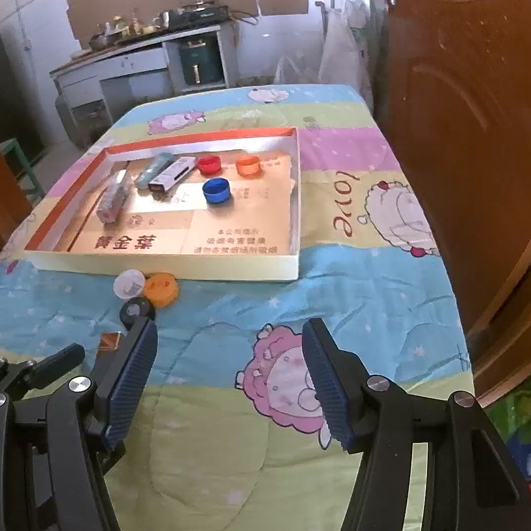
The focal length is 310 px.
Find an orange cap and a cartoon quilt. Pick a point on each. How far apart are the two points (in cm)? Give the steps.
Orange cap: pixel (162, 290), depth ≈ 25.2 cm
Cartoon quilt: pixel (233, 459), depth ≈ 15.7 cm
Offset in the image plane ≈ 11.3 cm
Depth offset = 25.2 - 15.7 = 9.5 cm
Straight-line distance = √(offset in the image plane² + depth offset²) = √(11.3² + 9.5²) = 14.8 cm
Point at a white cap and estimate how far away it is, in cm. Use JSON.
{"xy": [128, 283], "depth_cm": 26.0}
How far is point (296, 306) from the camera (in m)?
0.230
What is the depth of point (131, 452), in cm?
16.5
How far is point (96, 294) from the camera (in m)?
0.272
